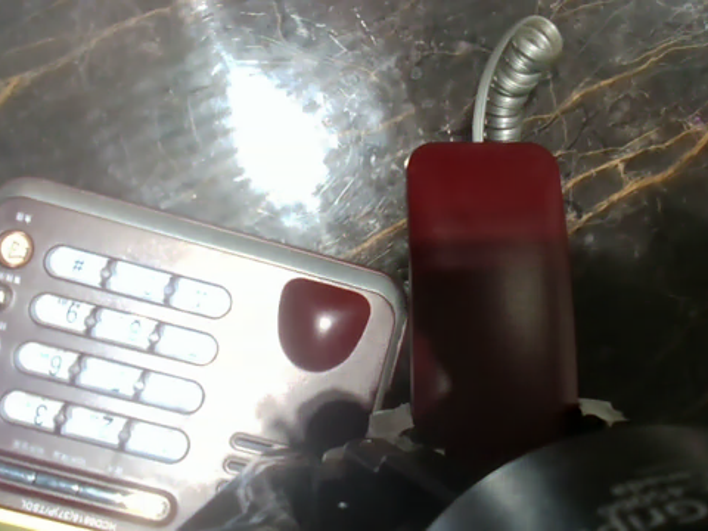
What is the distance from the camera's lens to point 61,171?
0.283 meters

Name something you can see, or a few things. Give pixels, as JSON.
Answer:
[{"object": "dark red oblong plastic handset", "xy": [493, 288]}]

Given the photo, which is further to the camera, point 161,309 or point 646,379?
point 646,379

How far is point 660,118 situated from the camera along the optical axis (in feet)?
0.942

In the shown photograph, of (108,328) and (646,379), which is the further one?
(646,379)

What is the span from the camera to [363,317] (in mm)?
260

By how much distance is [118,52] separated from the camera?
11.00 inches

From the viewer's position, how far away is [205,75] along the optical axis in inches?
11.07

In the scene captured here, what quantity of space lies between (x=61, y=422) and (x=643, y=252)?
247 mm

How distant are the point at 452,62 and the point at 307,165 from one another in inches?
2.96

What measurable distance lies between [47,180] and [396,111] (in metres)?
0.141

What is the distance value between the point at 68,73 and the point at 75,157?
3.4 cm

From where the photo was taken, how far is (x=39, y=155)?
28.2 centimetres

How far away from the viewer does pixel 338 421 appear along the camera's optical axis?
0.259 meters

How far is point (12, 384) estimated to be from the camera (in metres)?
0.249

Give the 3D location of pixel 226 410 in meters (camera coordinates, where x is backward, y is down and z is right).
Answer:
(-0.255, 0.055, -0.048)

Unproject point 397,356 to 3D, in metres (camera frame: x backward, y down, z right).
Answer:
(-0.265, 0.036, 0.017)
